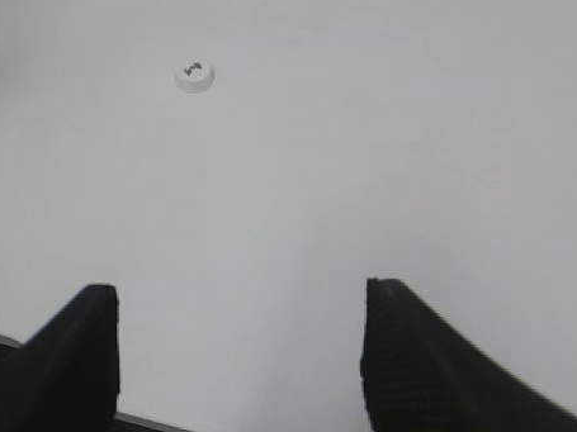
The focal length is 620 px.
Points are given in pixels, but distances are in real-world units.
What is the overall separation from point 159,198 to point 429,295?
0.183m

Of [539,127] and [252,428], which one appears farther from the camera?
[539,127]

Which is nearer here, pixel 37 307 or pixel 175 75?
pixel 37 307

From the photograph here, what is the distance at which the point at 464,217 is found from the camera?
16.40 inches

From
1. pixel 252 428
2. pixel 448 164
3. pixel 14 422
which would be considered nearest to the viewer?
pixel 14 422

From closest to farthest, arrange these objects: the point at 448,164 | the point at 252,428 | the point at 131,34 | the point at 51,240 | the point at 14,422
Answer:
1. the point at 14,422
2. the point at 252,428
3. the point at 51,240
4. the point at 448,164
5. the point at 131,34

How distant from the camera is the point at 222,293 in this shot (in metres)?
0.376

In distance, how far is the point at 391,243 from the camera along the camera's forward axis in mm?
402

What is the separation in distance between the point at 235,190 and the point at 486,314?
0.174m

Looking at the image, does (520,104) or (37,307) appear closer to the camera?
(37,307)

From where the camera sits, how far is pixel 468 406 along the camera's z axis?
0.079m

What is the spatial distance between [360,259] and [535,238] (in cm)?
11.3

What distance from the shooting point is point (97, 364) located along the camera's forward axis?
0.101 meters

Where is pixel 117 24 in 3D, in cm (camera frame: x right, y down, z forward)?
(-14.2, -15.9, 50.6)

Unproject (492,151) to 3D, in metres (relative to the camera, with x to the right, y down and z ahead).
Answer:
(0.144, -0.046, 0.450)

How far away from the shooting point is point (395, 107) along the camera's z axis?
1.540 ft

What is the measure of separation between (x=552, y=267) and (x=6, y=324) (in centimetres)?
32.9

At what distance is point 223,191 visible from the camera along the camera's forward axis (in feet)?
1.372

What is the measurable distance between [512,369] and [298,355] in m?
0.119

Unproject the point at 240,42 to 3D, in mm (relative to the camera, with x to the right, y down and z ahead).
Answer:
(-39, -142, 502)

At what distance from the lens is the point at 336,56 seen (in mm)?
498

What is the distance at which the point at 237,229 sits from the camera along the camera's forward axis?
401 millimetres

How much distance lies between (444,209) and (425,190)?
0.060 feet
